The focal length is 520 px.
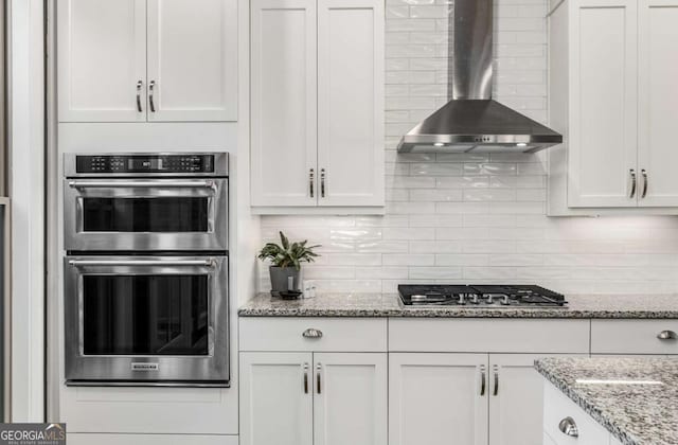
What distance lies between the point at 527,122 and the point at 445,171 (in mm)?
586

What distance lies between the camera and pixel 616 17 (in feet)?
8.67

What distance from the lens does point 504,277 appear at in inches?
118

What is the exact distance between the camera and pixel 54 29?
2438mm

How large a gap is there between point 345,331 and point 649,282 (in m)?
1.86

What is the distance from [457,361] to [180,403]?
131 centimetres

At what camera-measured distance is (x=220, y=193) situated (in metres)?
2.38

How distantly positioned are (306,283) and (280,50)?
125cm

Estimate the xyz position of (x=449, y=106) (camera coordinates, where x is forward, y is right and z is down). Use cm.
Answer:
(273, 59, -61)

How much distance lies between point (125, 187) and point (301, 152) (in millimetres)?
885

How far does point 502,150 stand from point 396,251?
829 millimetres

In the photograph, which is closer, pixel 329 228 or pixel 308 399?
pixel 308 399

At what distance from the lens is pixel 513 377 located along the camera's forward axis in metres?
2.39

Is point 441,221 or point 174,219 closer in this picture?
point 174,219

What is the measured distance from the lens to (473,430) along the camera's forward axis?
241 cm

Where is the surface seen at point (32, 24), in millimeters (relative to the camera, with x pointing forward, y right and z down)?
(2289, -1363, -878)

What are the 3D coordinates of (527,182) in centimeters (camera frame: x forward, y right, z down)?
(299, 109, -23)

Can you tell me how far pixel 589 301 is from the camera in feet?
8.83

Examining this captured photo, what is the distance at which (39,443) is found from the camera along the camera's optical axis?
2322 millimetres

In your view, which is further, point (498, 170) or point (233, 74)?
point (498, 170)

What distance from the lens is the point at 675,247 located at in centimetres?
297
